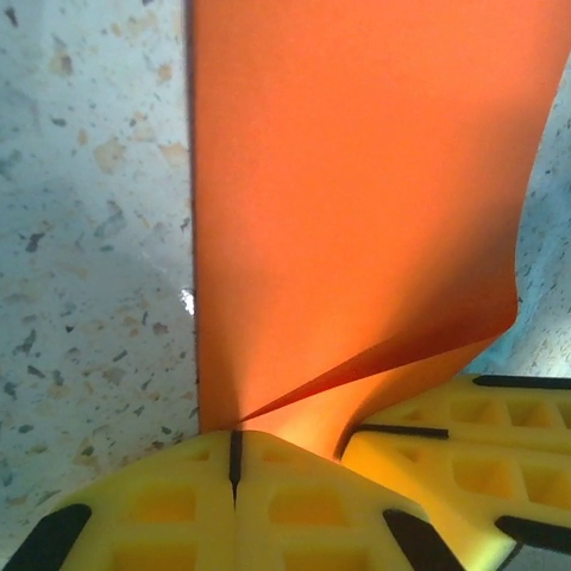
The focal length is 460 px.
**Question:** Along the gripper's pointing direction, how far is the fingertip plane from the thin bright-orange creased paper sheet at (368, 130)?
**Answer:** 1.7 centimetres

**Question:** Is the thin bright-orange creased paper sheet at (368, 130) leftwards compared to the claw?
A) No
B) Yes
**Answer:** A)

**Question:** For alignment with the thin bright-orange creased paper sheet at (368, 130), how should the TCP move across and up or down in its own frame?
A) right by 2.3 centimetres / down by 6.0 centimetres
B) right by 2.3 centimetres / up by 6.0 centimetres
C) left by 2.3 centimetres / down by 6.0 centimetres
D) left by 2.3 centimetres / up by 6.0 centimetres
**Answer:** B)

